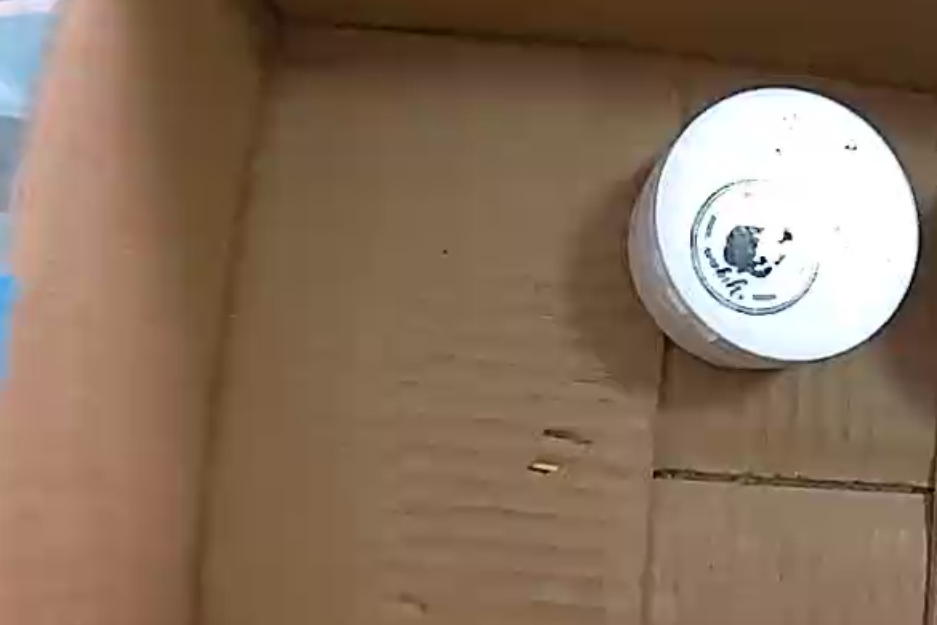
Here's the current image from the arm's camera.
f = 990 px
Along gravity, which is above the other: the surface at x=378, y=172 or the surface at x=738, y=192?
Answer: The surface at x=738, y=192
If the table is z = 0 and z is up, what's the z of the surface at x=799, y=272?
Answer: Roughly 35 millimetres
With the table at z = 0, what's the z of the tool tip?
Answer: Roughly 123 millimetres
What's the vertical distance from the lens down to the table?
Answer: Roughly 257 millimetres
